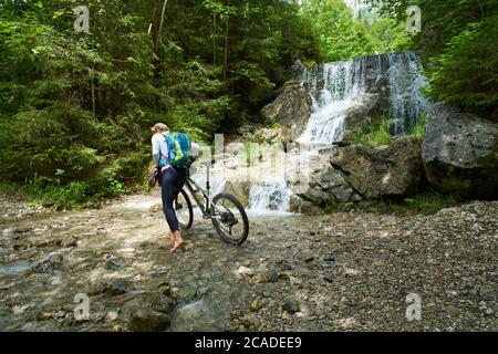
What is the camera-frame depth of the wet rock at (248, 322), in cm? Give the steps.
Edge pixels: (240, 322), (254, 322)
True span parallel to the image plane ≈ 14.4 cm
Span in pixels = 254 − 240 = 14 px
Focal length ≈ 350 px
Depth = focal length × true span ÷ span in pixels = 350 × 14.4 ÷ 14 = 360.0 cm
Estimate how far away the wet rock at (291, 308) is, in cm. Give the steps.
Edge pixels: (281, 307), (299, 307)
True span parallel to the image plane ≈ 17.8 cm
Span in pixels = 299 − 281 = 18 px
Depth = focal length × true span ÷ span in pixels = 350 × 17.8 ÷ 18 = 346.1 cm
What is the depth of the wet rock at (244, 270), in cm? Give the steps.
Edge pixels: (236, 270), (254, 272)
True span parallel to the image plane ≈ 23.9 cm
Span in pixels = √((254 − 236)² + (272 − 270)²) = 18 px
Depth = focal length × true span ÷ span in pixels = 350 × 23.9 ÷ 18 = 464.7 cm
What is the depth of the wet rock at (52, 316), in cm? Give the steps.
Edge pixels: (36, 316), (65, 315)
True span parallel to the image plane ≈ 29.8 cm
Span in pixels = √((65 − 36)² + (316 − 315)²) = 29 px
Depth = focal length × true span ÷ span in pixels = 350 × 29.8 ÷ 29 = 359.7 cm
